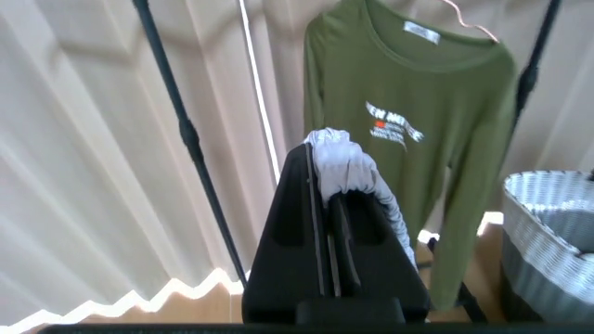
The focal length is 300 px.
> What depth does the camera see the point at (162, 214) at, in centimetres?
96.6
> Along the viewing direction, how far away is the point at (481, 271), in centimetres?
117.5
> distance camera the point at (158, 311)
[centimetres]
124.2
> Tell me how far into the scene the point at (175, 185) sits, measured from the camera. [centimetres]
89.0
